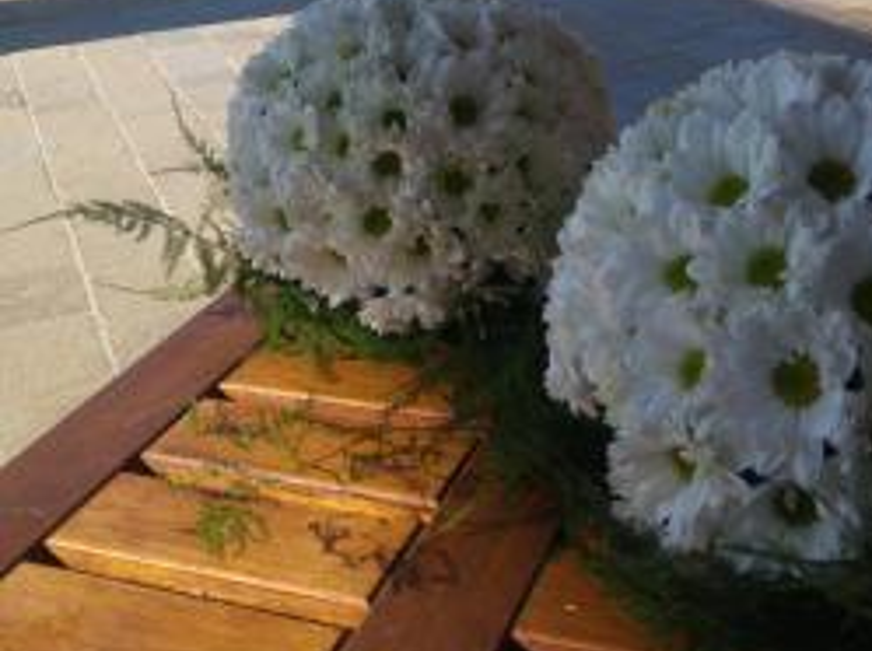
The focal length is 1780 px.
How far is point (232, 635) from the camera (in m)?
1.00
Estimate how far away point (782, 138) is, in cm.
93.7
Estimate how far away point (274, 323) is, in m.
1.24
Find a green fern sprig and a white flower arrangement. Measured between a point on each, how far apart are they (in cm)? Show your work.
Green fern sprig: pixel (173, 239), depth ≈ 121.4 cm
White flower arrangement: pixel (411, 145), depth ≈ 115.2 cm
Gap in the image plane ≈ 17.8 cm
Depth gap = 121.4 − 115.2 = 6.2 cm
Distance = √(gap in the image plane² + depth gap²) = √(17.8² + 6.2²) = 18.8 cm
